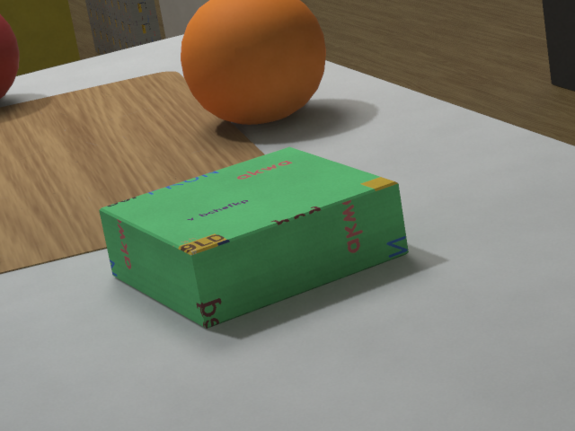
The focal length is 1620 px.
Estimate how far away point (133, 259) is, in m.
0.594
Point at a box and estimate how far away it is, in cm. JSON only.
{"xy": [253, 233], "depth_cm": 55.5}
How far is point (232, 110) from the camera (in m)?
0.768
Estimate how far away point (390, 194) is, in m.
0.581
